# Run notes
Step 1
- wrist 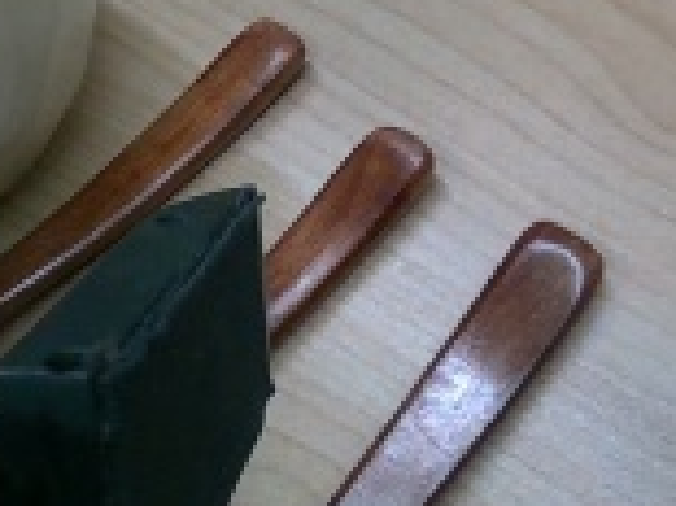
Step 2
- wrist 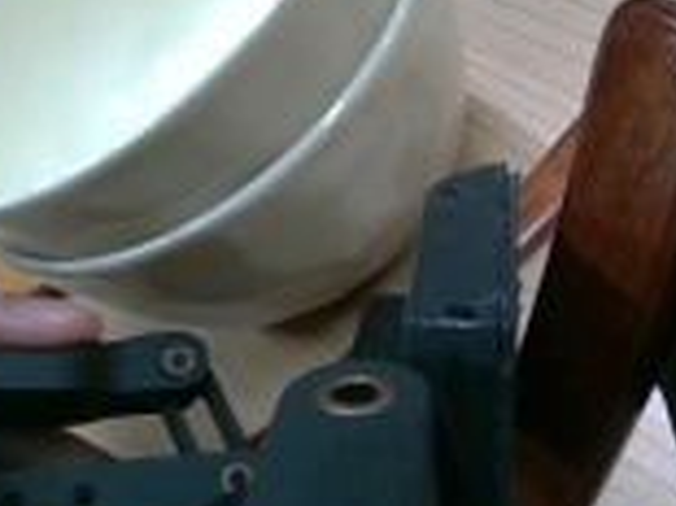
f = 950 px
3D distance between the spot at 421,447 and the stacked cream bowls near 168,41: 21 cm.
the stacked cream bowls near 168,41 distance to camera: 25 cm.
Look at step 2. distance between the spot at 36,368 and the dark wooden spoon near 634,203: 11 cm.
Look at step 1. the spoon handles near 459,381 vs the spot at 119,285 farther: The spoon handles near 459,381.
